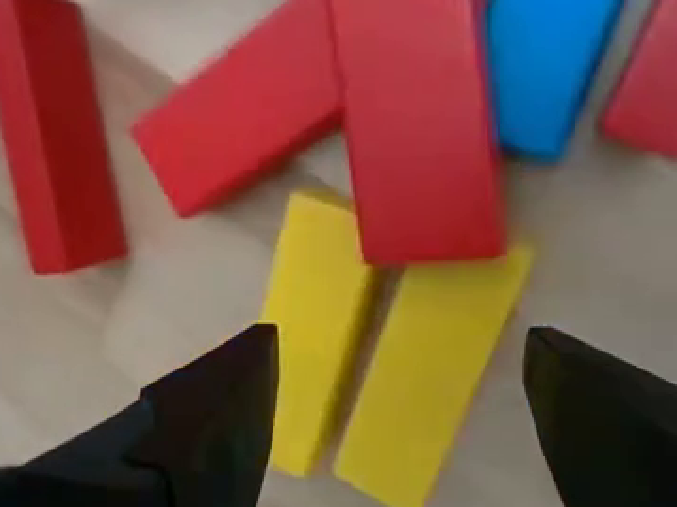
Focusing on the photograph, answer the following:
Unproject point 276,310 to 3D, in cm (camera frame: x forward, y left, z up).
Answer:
(15.7, 1.6, -1.4)

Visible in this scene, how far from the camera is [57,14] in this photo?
16.9cm

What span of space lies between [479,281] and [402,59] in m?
0.050

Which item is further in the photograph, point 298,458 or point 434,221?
point 298,458

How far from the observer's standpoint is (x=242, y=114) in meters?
0.147

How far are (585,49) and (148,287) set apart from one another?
0.140 m

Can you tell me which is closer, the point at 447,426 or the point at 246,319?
the point at 447,426

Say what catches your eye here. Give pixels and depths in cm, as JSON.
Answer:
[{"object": "blue bar", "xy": [566, 19], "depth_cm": 11.6}, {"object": "long red bar", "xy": [406, 78], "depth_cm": 11.8}]

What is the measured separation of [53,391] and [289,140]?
0.139 m

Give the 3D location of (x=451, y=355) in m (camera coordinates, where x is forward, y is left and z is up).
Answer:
(0.140, -0.026, -0.023)

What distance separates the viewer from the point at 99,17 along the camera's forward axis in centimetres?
17.5

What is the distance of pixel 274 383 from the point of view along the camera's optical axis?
3.84 inches

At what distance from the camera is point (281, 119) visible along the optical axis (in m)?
0.143

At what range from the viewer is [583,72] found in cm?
11.8

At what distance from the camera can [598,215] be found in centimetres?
13.6

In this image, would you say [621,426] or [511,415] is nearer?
[621,426]

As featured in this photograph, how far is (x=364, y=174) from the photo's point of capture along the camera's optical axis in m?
0.126

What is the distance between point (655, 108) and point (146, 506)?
0.320ft
